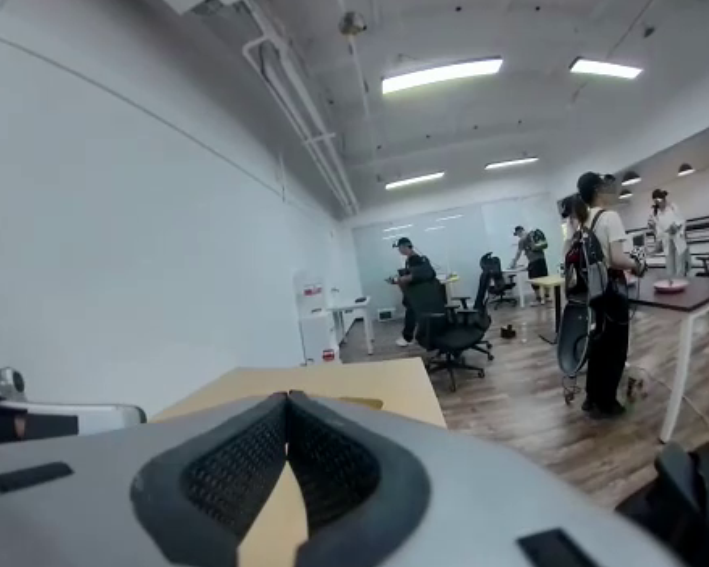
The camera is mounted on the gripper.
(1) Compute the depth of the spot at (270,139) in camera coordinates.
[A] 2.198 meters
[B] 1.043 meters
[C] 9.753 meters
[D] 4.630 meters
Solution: A
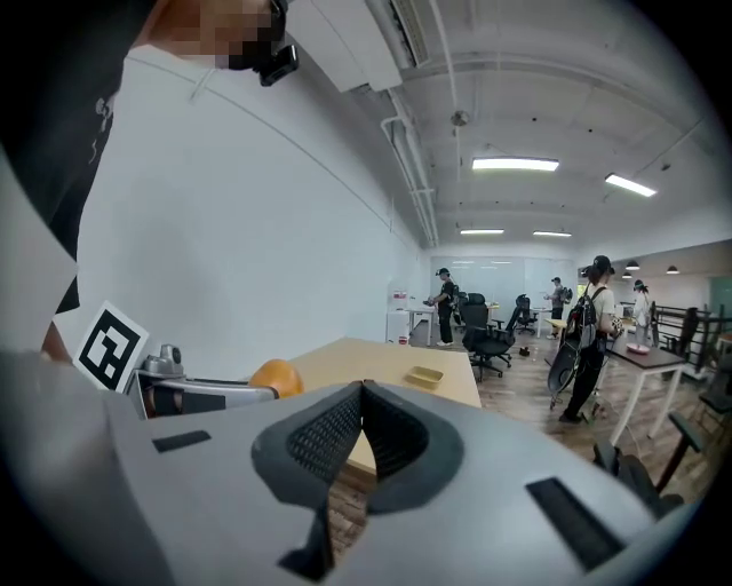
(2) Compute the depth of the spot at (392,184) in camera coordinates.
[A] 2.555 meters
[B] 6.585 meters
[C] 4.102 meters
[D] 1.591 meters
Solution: A
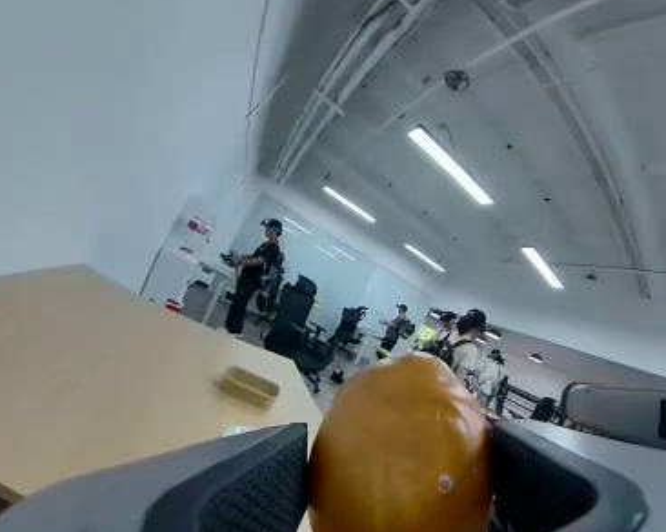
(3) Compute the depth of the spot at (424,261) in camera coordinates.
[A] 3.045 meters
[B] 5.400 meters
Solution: B
